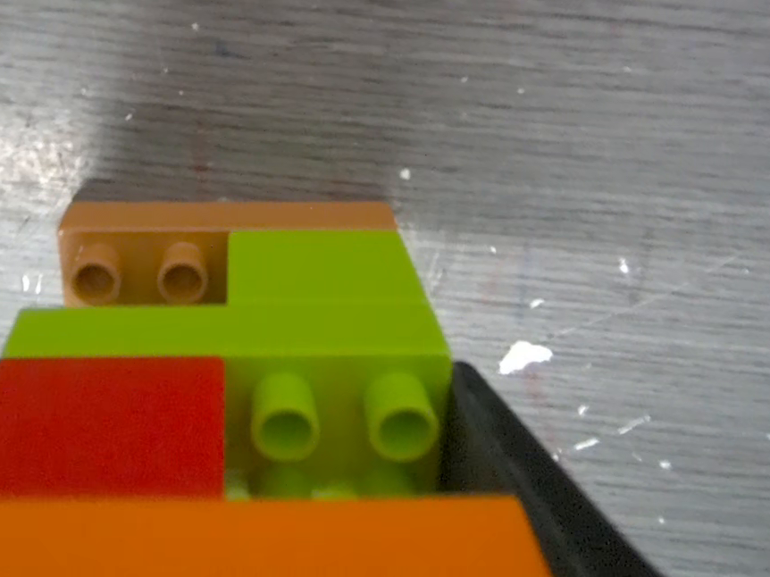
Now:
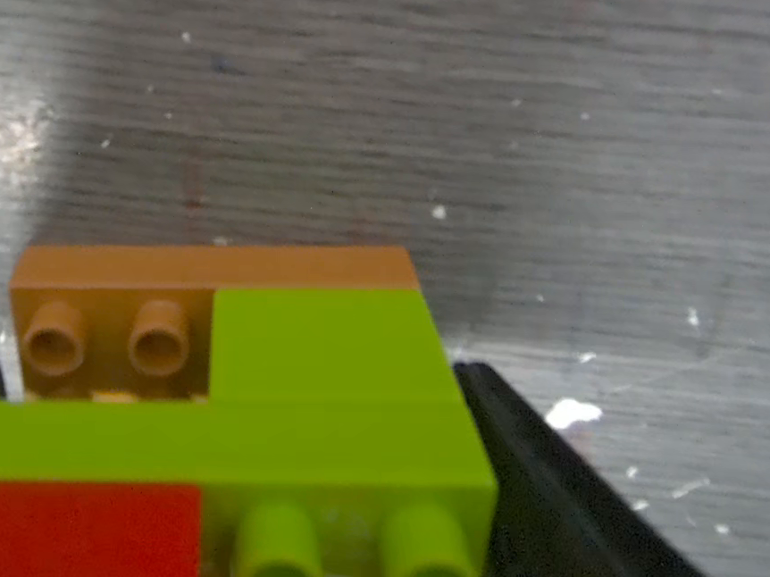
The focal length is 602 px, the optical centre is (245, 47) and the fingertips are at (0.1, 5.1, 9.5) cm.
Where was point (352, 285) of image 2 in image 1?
[341, 227]
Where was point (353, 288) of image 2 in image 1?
[342, 230]
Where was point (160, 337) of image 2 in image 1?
[183, 270]
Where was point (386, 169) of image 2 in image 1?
[360, 137]
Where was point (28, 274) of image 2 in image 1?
[73, 222]
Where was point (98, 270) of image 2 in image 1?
[132, 218]
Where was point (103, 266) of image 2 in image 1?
[135, 215]
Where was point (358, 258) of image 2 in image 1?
[345, 208]
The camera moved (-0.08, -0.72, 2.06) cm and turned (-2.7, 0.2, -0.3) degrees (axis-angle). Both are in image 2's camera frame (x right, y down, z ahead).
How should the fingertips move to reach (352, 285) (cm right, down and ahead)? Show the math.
In image 1: (341, 227)
Lens distortion: small
With the camera's turn undone = (341, 227) rotated by (2.7, -0.2, 0.3) degrees = (337, 197)
Disparity in y = 197 − 285 = -88 px
Pixels from centre = 197 − 47 = 150 px
Depth = (focal length × move down − pixels from centre × move ahead) ÷ disparity = (602 × (-0.72) − 150 × 2.06) ÷ (-88) = (-433.44 − 309) ÷ (-88) = -742.44 ÷ (-88) = 8.4 cm
Right of the camera ≈ 1.5 cm
Down from the camera ≈ 3.1 cm
Offset = (right, down, depth) − fingertips = (1.5, 3.1, 8.4) − (0.1, 5.1, 9.5) = (1.4, -2.0, -1.1) cm
Would closing now pinch that exact spot? no
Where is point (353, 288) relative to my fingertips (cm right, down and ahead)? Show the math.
In image 1: (342, 230)
Lens distortion: small
With the camera's turn undone = (342, 230) rotated by (2.7, -0.2, 0.3) degrees = (338, 200)
Disparity in y = 200 − 288 = -88 px
Pixels from centre = 200 − 47 = 153 px
Depth = (focal length × move down − pixels from centre × move ahead) ÷ disparity = (602 × (-0.72) − 153 × 2.06) ÷ (-88) = (-433.44 − 315.18) ÷ (-88) = -748.62 ÷ (-88) = 8.5 cm
Right of the camera ≈ 1.5 cm
Down from the camera ≈ 3.2 cm
Offset = (right, down, depth) − fingertips = (1.5, 3.2, 8.5) − (0.1, 5.1, 9.5) = (1.4, -1.9, -1.0) cm
Would closing now pinch that exact spot? no
